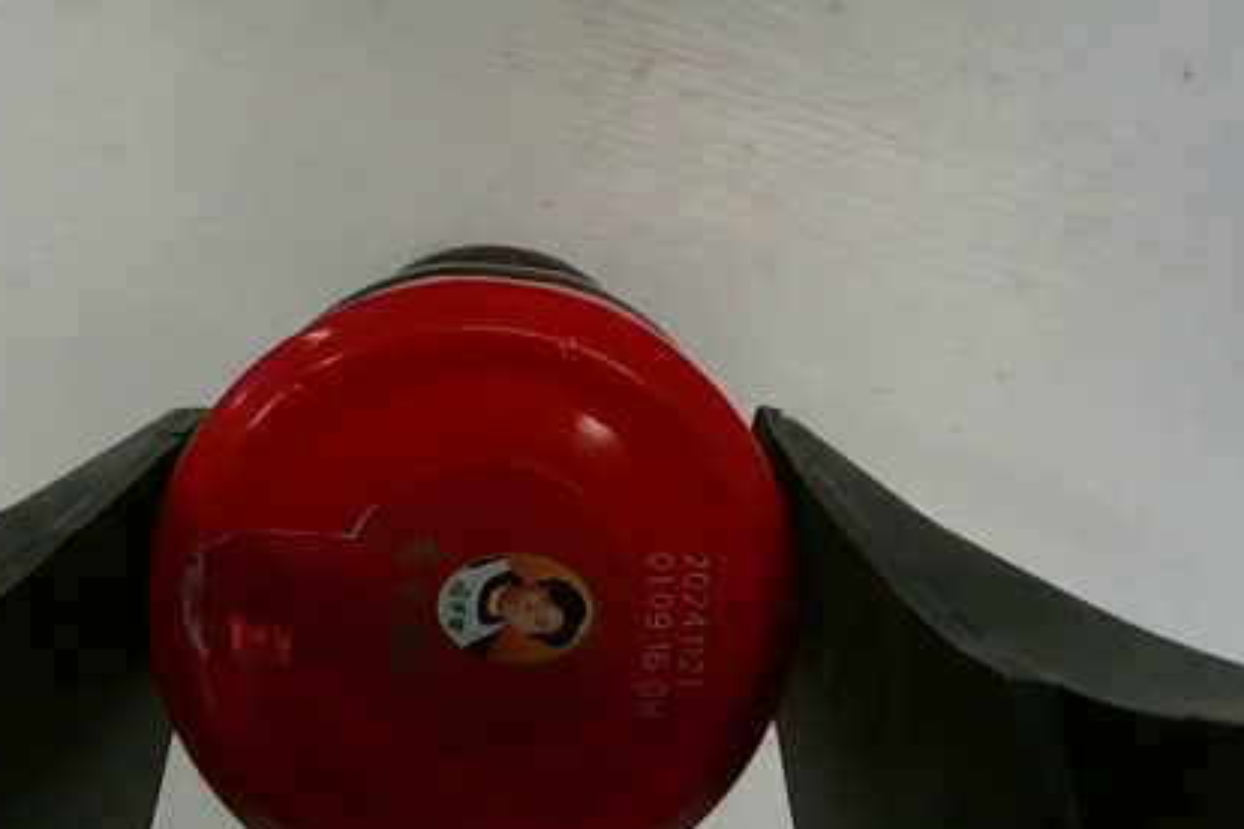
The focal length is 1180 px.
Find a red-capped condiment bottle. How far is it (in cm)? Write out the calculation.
Pixel: (470, 605)
Edges: (247, 823), (699, 371)
Size in pixels = √((699 − 247)² + (823 − 371)²) = 639 px
Actual size ≈ 6.4 cm
Depth = focal length × actual size / size in pixels = 1180 × 6.4 / 639 = 11.8 cm
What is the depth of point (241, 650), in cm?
11.4
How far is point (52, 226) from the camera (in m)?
0.29
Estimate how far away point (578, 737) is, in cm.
11.5
